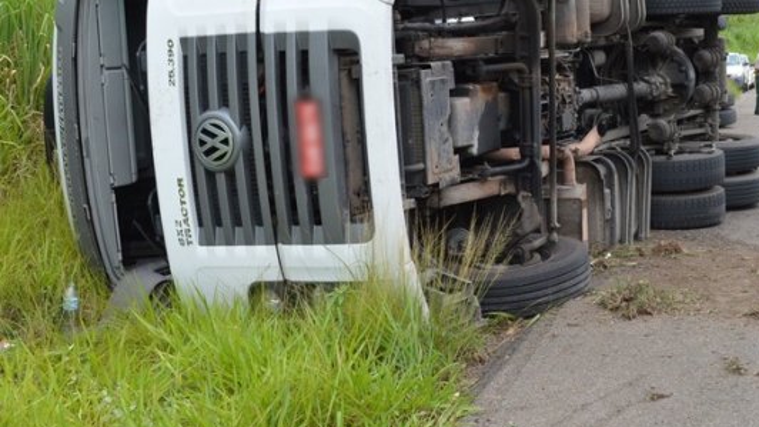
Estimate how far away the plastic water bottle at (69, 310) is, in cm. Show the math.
Opposite edges: (70, 280), (70, 332)
True size ≈ 25.1 cm
Size in the image = 332 − 280 = 52 px
Focal length ≈ 1130 px
Depth = focal length × true size ÷ size in the image = 1130 × 25.1 ÷ 52 = 545.4 cm
